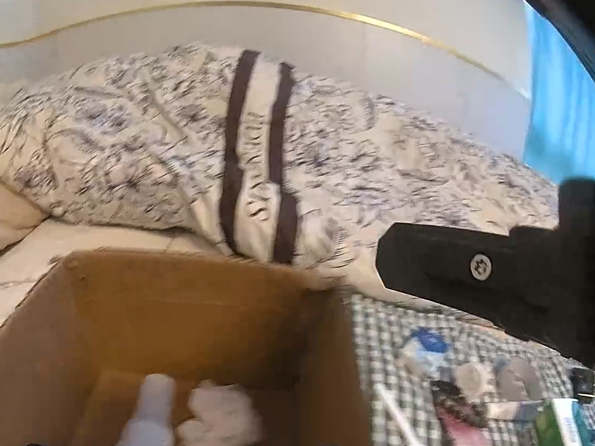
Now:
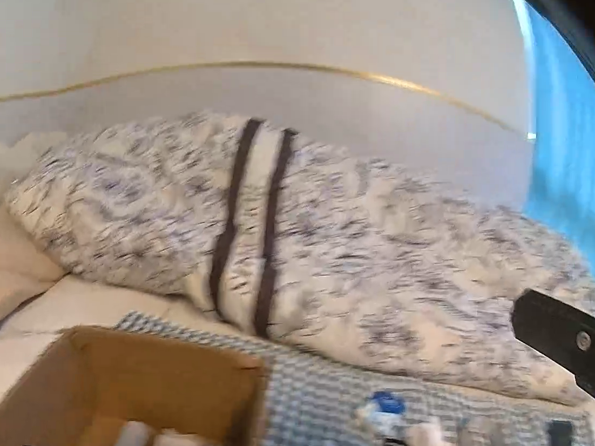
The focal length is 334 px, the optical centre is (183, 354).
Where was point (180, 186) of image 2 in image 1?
[171, 115]
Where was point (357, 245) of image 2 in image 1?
[371, 178]
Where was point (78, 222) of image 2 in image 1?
[58, 156]
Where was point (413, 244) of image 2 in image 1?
[427, 180]
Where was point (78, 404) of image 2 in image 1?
[79, 357]
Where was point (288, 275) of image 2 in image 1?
[306, 203]
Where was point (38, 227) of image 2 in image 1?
[11, 167]
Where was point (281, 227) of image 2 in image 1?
[288, 157]
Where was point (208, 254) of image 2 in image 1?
[218, 178]
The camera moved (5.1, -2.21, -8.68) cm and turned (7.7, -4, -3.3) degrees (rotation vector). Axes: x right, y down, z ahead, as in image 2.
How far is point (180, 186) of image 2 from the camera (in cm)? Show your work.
In image 1: (171, 115)
Lens distortion: too large to triangulate
Depth ≈ 71.6 cm
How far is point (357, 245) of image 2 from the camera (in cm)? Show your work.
In image 1: (371, 178)
Lens distortion: too large to triangulate
Depth ≈ 60.6 cm
